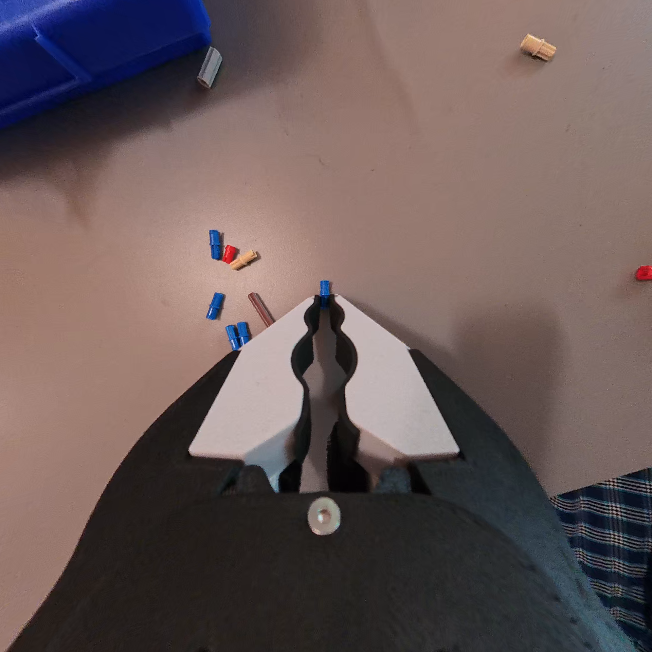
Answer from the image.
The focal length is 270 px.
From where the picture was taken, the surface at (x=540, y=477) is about 15 centimeters away.
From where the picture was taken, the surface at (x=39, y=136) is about 16 centimeters away.
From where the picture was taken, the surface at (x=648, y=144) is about 13 centimeters away.
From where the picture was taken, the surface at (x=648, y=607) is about 19 centimeters away.
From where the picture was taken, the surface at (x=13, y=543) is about 18 centimeters away.
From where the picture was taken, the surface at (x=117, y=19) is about 11 centimeters away.
